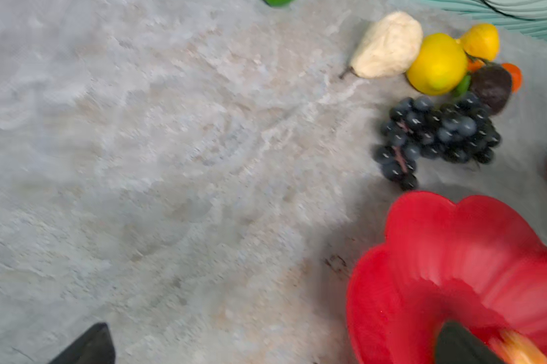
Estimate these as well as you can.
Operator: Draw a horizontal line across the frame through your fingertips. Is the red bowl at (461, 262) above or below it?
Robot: above
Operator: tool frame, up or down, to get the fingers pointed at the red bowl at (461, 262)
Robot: down
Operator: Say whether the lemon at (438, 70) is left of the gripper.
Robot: no
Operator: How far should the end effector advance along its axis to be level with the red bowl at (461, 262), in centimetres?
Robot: 16.7 centimetres
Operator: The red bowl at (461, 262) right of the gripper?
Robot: yes
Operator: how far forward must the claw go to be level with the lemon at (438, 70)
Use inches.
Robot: 13.7 inches
